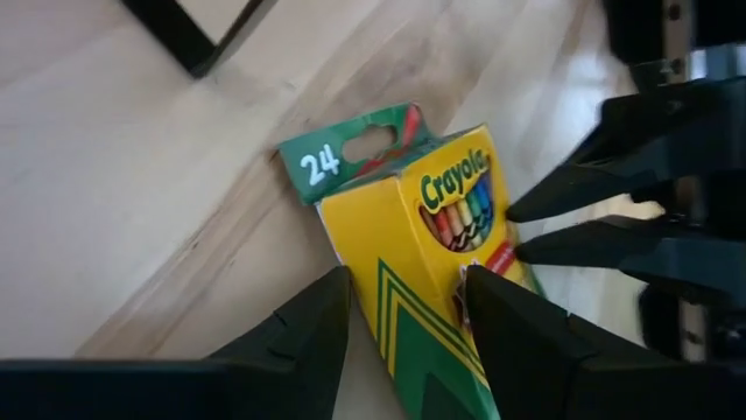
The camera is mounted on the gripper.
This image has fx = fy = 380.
Where does the yellow-and-green crayon box seen at (x=410, y=203) sit laterally compared with the fingertips, in meters? -> 0.002 metres left.
How far is the yellow-and-green crayon box seen at (x=410, y=203) displaced vertically from the end effector's aim, in the end effector frame, in meters? -> 0.027 metres up.
